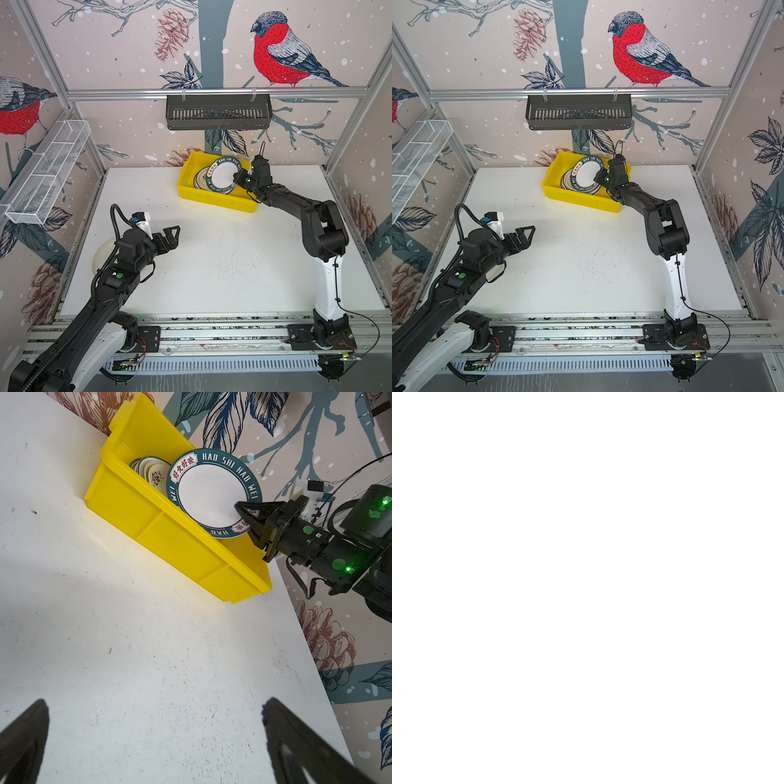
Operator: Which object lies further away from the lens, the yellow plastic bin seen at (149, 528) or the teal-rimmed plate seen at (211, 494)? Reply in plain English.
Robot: Depth comparison of the yellow plastic bin seen at (149, 528) and the teal-rimmed plate seen at (211, 494): the farther is the teal-rimmed plate.
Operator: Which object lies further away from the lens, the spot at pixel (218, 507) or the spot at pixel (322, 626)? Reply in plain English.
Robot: Depth comparison of the spot at pixel (218, 507) and the spot at pixel (322, 626): the farther is the spot at pixel (322, 626).
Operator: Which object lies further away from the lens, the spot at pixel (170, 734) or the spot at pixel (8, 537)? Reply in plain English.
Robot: Depth comparison of the spot at pixel (170, 734) and the spot at pixel (8, 537): the farther is the spot at pixel (170, 734).
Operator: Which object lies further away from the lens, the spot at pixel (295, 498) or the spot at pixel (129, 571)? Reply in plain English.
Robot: Depth comparison of the spot at pixel (295, 498) and the spot at pixel (129, 571): the farther is the spot at pixel (295, 498).
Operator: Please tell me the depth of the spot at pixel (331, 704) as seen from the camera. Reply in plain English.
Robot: The image puts the spot at pixel (331, 704) at a depth of 29.5 inches.
